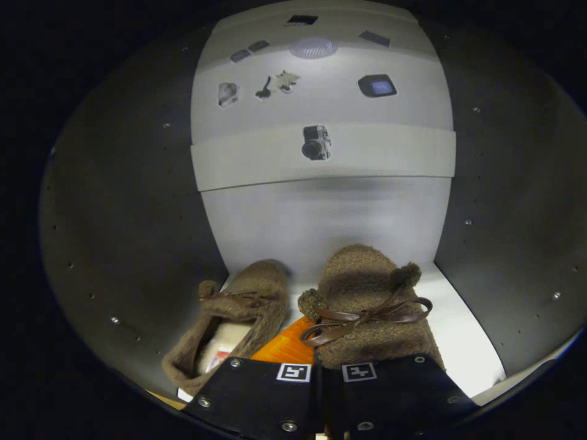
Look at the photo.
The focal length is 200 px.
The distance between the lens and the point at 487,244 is 13.3cm.
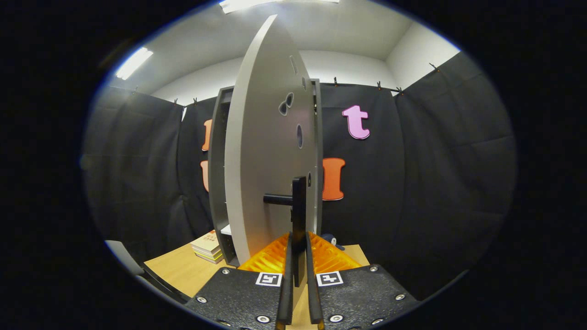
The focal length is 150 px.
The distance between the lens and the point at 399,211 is 82.2cm.
